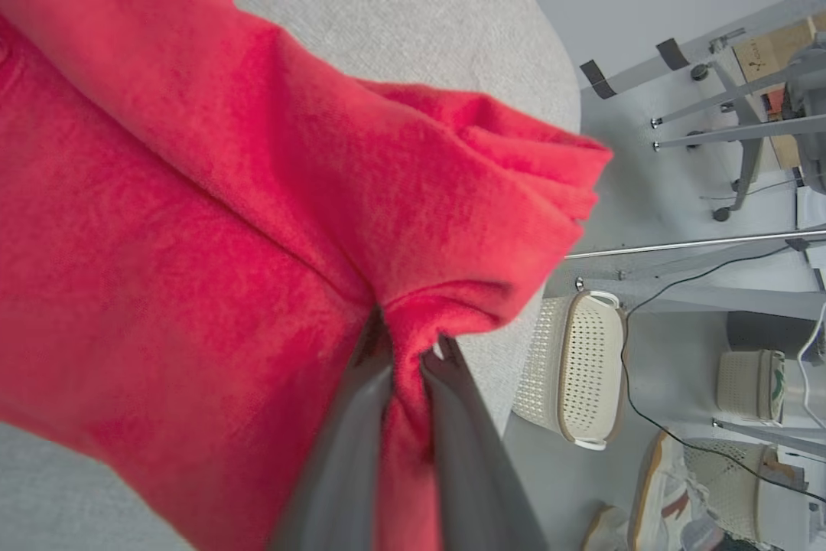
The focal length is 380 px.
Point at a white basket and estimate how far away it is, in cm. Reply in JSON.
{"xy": [567, 396], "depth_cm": 104.8}
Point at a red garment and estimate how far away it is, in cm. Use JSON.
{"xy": [183, 193], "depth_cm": 11.4}
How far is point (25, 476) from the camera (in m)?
0.134
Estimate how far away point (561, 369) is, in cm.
101.7
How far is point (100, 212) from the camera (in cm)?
11.2
